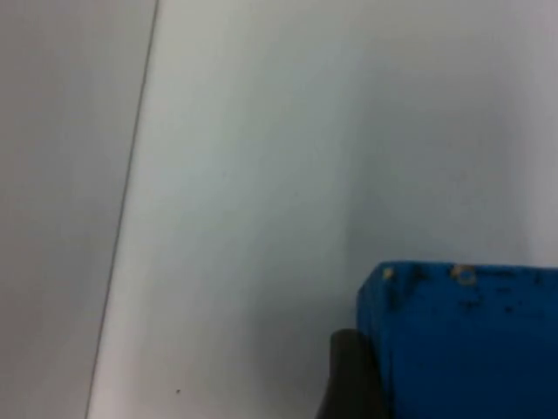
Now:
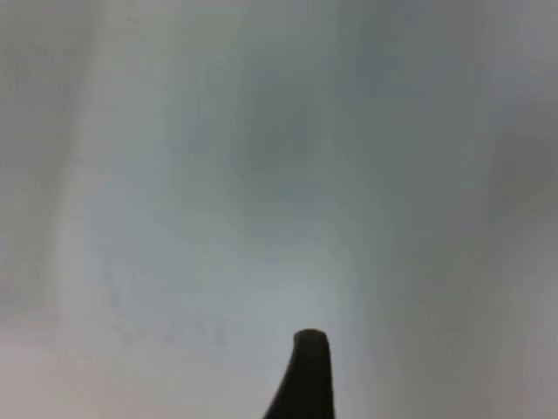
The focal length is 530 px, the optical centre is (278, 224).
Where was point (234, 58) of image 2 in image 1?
out of view
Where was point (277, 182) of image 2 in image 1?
out of view
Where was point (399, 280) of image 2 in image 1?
out of view
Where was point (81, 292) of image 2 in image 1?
out of view
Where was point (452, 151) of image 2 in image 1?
out of view
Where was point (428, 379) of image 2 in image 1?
out of view
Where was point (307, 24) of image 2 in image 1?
out of view
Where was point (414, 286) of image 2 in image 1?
out of view
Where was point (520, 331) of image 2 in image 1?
out of view
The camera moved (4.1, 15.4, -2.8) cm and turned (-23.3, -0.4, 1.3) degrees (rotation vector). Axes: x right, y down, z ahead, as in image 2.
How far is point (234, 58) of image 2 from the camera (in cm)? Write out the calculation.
In image 1: out of view, so can't triangulate
Estimated depth ≈ 20.2 cm
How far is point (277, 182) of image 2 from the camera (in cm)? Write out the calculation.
In image 1: out of view, so can't triangulate
Estimated depth ≈ 20.9 cm
